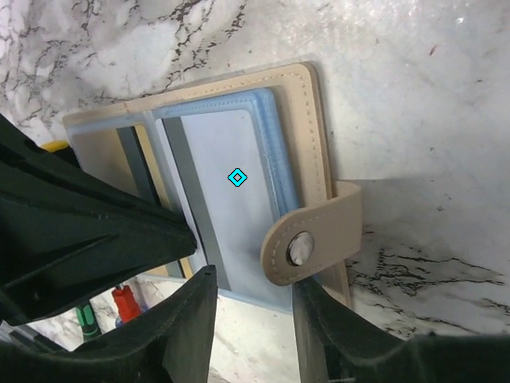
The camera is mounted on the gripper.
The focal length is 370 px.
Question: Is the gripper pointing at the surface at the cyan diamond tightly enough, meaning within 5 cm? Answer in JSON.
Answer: {"value": true}

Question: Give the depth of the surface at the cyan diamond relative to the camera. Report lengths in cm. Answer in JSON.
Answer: {"value_cm": 14}

